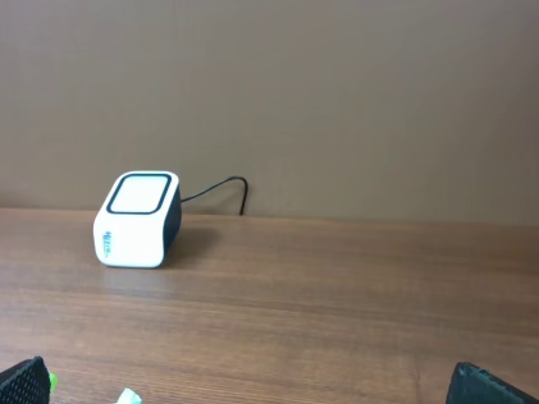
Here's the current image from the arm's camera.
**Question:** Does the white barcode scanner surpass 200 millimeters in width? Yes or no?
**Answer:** No.

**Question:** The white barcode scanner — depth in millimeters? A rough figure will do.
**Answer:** 492

